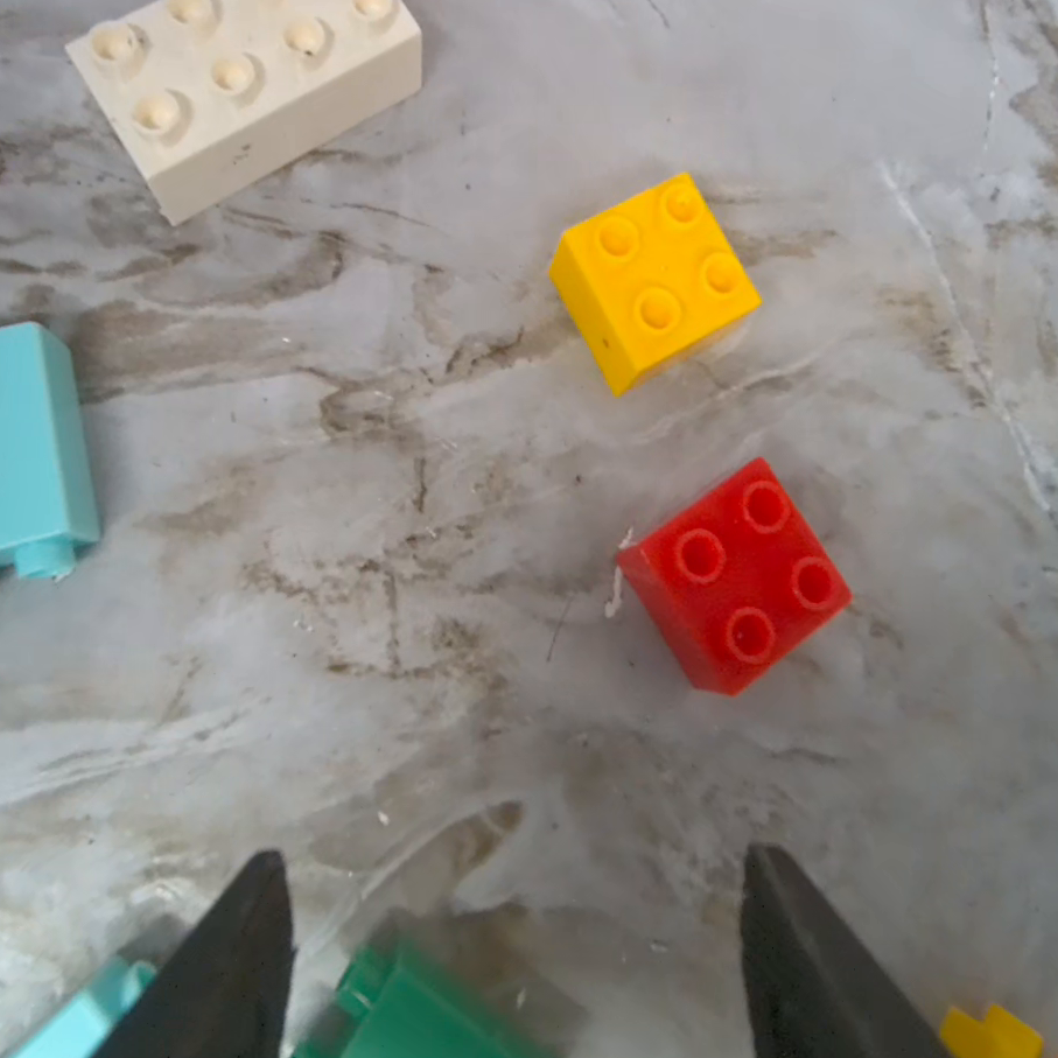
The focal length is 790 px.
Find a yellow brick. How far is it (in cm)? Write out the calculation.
Location: (650, 278)
Opposite edges: (575, 322), (724, 237)
Size in the image = √((724 − 575)² + (322 − 237)²) = 172 px
Real size ≈ 3.5 cm
Depth = focal length × real size ÷ size in the image = 790 × 3.5 ÷ 172 = 16.1 cm
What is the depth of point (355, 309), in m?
0.172
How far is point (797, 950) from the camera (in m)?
0.078
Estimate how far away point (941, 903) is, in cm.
16.2
